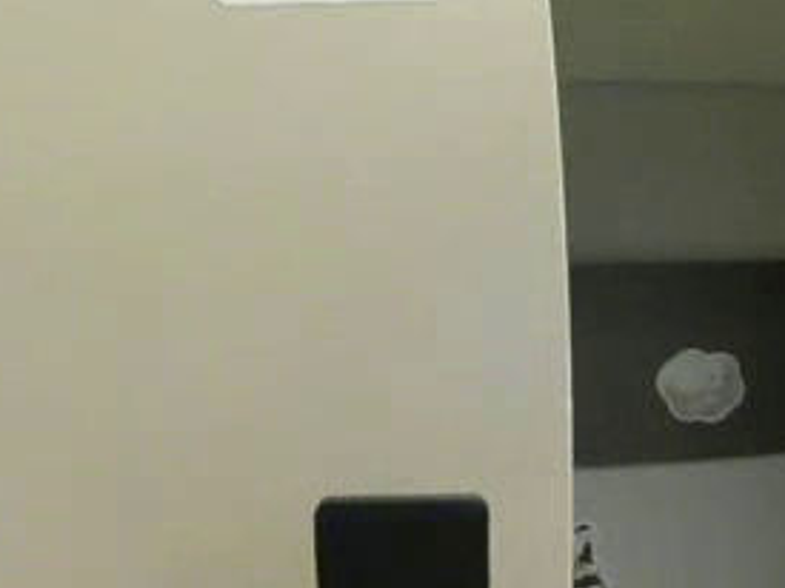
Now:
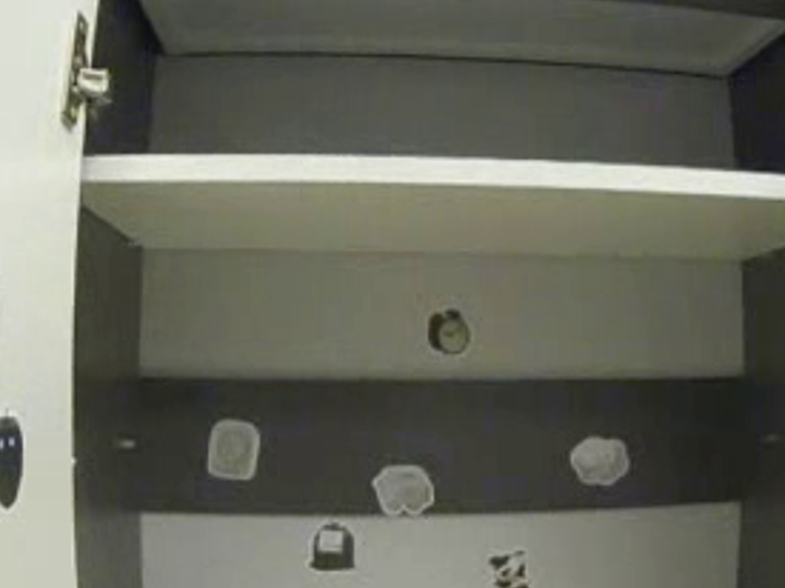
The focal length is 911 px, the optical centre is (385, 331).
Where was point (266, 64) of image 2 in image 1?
out of view
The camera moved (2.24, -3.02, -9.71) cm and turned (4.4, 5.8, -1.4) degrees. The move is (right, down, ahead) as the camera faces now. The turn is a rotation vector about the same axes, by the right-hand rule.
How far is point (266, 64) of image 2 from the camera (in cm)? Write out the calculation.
In image 1: out of view, so can't triangulate
Estimated depth: about 58.9 cm
